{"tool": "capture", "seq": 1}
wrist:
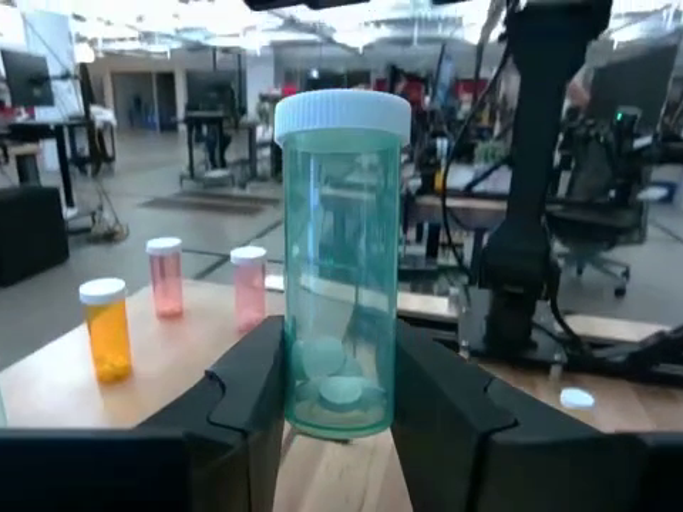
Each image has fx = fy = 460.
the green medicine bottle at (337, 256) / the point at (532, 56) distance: 0.5 meters
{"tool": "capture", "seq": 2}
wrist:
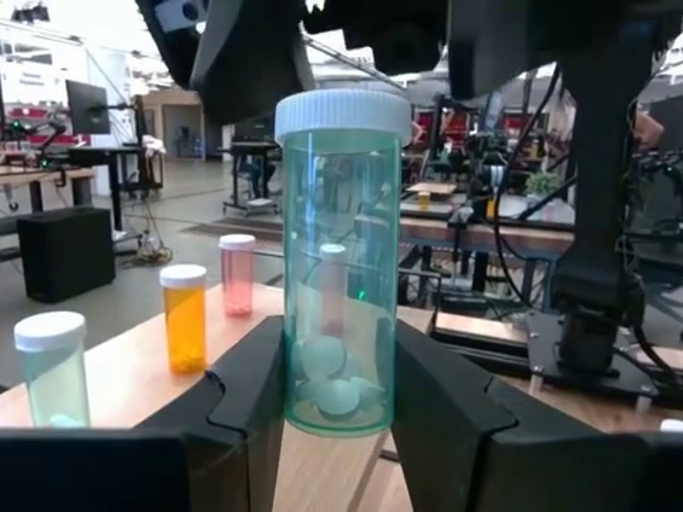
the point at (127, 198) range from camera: 5.3 meters
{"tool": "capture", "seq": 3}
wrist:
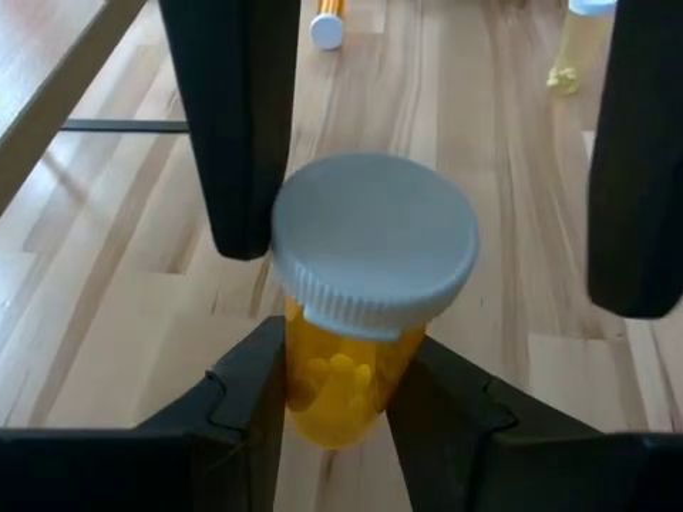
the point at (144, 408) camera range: 0.2 meters
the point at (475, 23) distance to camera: 0.4 meters
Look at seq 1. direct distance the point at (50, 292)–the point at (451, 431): 3.3 meters
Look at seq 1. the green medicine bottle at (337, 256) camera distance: 0.1 meters
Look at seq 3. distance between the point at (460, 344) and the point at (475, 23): 0.3 meters
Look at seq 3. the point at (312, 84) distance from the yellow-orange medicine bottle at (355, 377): 0.3 meters
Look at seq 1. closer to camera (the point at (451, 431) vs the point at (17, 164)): The point at (451, 431)
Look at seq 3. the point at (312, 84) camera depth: 0.3 meters
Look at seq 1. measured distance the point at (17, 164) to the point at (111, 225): 0.8 meters
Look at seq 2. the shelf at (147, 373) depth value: 0.3 meters
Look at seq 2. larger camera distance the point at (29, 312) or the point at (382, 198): The point at (29, 312)
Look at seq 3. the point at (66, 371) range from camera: 0.2 meters
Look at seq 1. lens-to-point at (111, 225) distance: 3.9 meters
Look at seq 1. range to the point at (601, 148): 1.6 meters
